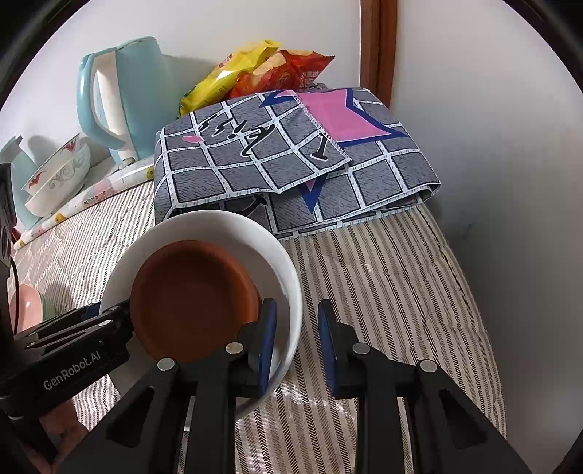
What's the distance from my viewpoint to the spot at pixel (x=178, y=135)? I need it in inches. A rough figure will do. Roughly 8 in.
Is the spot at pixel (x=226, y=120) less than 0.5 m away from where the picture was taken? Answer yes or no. Yes
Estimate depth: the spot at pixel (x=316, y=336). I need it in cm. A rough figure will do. 14 cm from the camera.
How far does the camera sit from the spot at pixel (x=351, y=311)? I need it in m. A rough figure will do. 0.15 m.
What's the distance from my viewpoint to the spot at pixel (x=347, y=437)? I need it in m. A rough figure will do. Close to 0.10 m.
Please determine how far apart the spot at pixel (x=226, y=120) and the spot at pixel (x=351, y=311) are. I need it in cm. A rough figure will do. ~22 cm
